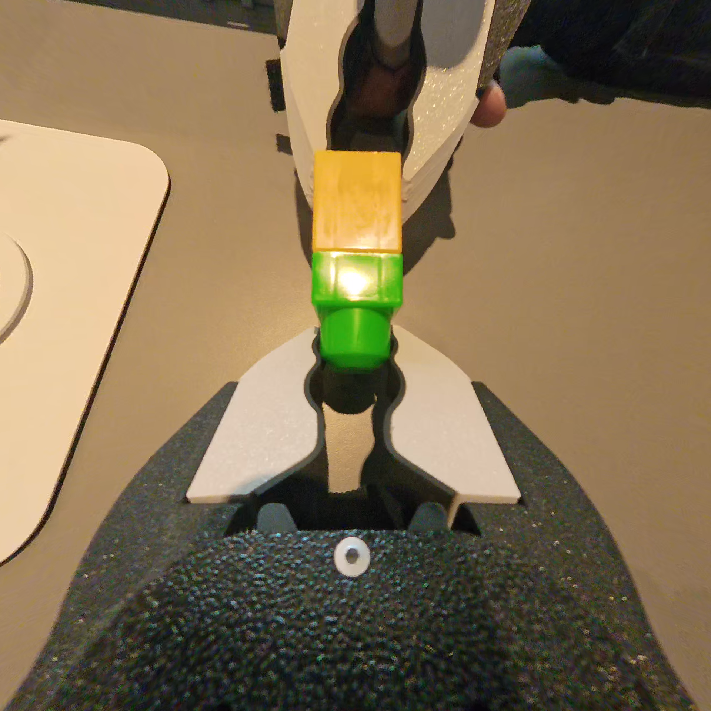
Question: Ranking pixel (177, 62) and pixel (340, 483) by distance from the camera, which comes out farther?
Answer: Pixel (177, 62), it's more distant.

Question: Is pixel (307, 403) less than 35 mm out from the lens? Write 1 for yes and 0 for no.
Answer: 0

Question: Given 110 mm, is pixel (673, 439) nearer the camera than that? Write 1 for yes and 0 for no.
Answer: 0

